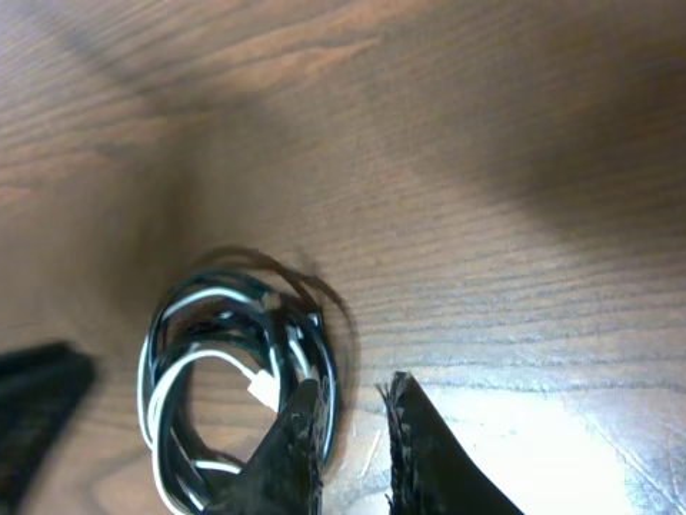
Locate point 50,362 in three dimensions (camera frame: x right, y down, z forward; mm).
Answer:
(-127, 46, 201)

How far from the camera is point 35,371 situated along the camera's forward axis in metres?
0.193

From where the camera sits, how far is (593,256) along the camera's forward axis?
6.90 inches

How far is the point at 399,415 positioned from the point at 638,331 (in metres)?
0.130

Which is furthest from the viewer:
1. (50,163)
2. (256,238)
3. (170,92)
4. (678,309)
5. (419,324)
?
(50,163)

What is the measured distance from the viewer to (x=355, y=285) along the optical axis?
0.222 meters

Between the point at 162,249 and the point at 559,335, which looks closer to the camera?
the point at 559,335

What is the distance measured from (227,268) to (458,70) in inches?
6.08

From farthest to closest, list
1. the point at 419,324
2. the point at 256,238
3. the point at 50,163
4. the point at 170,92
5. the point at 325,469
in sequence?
the point at 50,163
the point at 170,92
the point at 256,238
the point at 325,469
the point at 419,324

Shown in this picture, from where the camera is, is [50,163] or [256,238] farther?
[50,163]

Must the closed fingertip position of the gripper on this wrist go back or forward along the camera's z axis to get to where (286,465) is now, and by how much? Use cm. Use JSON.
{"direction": "back", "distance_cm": 3.2}

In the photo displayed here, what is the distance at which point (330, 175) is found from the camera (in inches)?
9.01

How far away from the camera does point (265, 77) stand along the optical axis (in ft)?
0.813

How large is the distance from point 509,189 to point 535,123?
0.028m

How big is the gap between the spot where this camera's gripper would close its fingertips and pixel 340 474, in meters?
0.147

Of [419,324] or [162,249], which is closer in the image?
[419,324]

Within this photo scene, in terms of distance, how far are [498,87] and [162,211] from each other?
0.658 feet

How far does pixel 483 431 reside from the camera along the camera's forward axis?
0.634ft

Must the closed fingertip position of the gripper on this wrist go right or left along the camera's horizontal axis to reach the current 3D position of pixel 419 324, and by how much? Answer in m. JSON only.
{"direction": "right", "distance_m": 0.034}

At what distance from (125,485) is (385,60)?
0.971ft

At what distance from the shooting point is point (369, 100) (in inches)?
8.64

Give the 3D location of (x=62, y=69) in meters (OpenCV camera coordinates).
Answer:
(-0.202, -0.135, 0.331)

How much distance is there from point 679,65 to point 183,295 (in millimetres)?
248

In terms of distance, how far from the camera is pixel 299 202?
237 millimetres

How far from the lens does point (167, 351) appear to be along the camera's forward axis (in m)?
0.265

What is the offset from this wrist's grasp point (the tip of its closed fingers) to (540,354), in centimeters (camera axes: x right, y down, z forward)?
(7.8, 0.4, 8.9)

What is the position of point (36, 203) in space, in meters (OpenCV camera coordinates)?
(-0.228, -0.040, 0.343)
